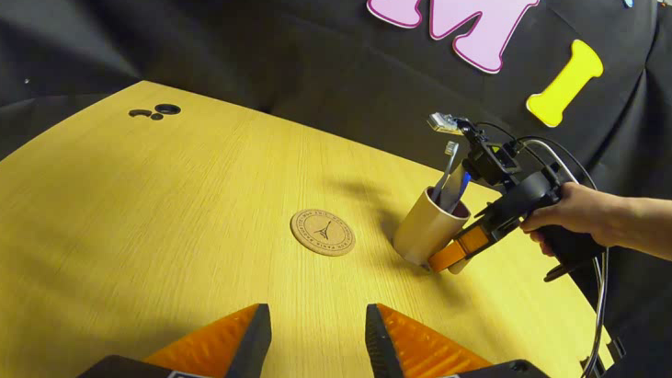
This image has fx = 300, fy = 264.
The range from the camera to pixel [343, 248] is 38.5 centimeters.
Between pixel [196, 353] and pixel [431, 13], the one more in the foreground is pixel [196, 353].
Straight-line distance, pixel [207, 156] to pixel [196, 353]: 40.1 centimeters.
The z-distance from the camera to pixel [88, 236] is 22.4 centimeters.
